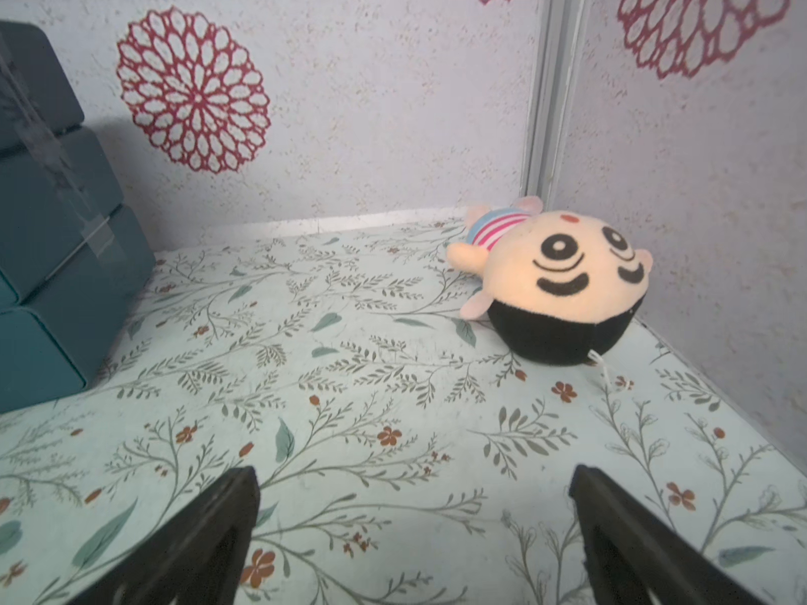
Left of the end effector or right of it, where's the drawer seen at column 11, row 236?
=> left
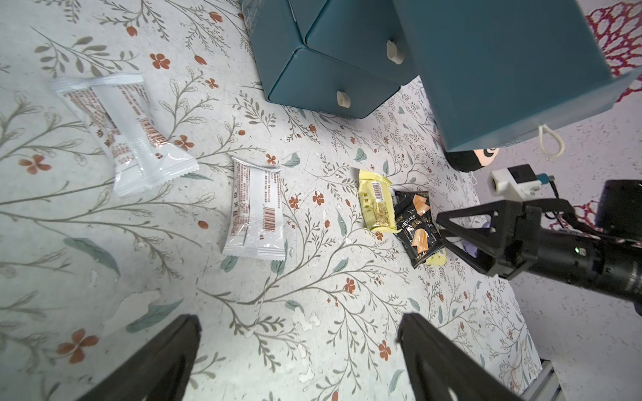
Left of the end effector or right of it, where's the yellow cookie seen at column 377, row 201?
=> right
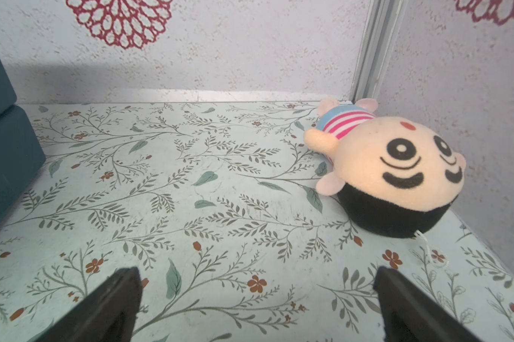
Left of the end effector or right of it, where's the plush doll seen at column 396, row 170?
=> right
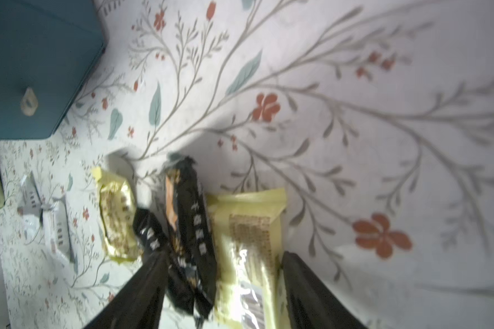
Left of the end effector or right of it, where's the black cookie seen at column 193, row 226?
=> left
